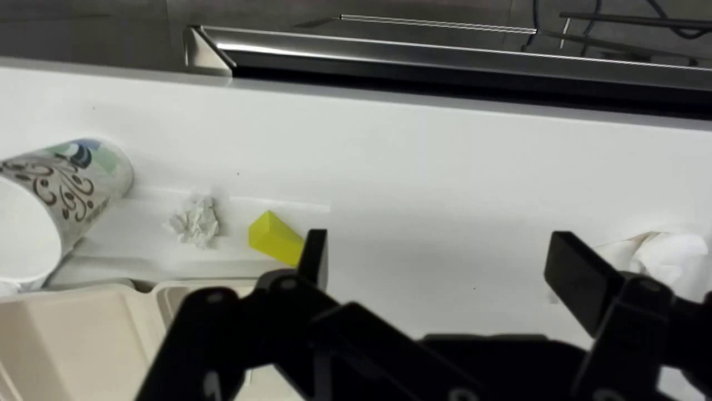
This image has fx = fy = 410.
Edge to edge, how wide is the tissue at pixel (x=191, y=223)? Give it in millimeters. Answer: 42 millimeters.
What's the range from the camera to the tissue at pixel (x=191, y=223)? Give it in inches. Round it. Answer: 15 inches.
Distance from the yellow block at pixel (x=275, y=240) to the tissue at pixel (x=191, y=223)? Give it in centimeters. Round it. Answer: 8 centimeters.
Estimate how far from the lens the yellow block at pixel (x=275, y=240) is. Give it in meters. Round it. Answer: 0.37 meters.
